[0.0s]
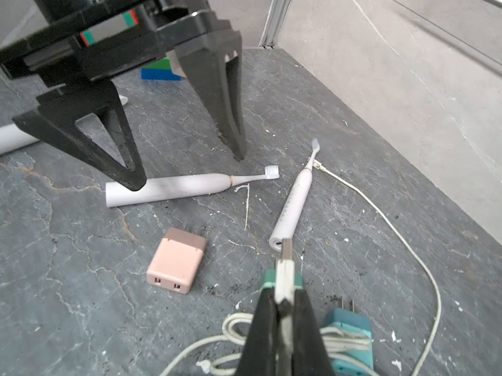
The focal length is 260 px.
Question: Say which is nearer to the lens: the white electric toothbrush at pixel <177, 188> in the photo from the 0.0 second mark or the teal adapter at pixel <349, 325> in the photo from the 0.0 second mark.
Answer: The teal adapter

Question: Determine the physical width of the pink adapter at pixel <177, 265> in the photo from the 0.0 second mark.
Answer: 4.1 centimeters

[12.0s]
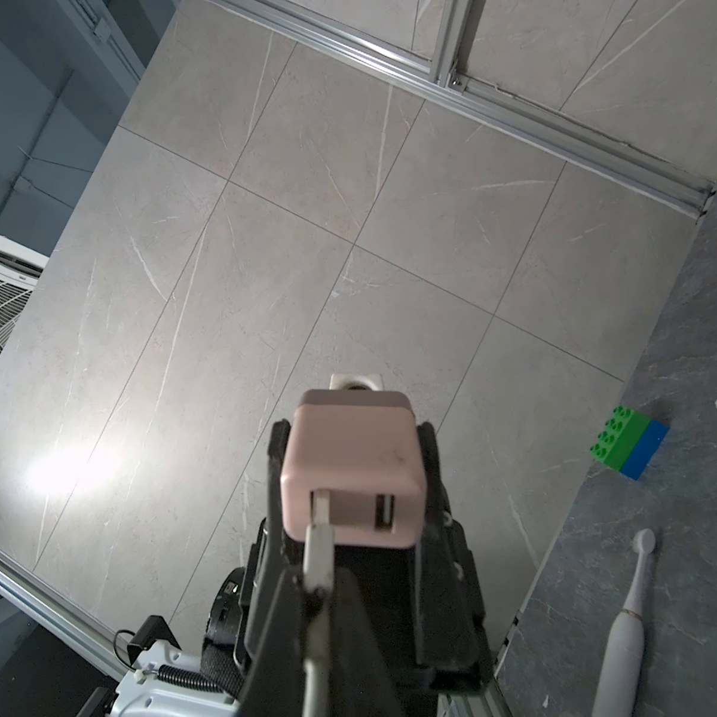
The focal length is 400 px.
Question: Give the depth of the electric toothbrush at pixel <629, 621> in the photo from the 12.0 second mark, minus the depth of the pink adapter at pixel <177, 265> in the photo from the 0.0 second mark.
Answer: 11.6 centimeters

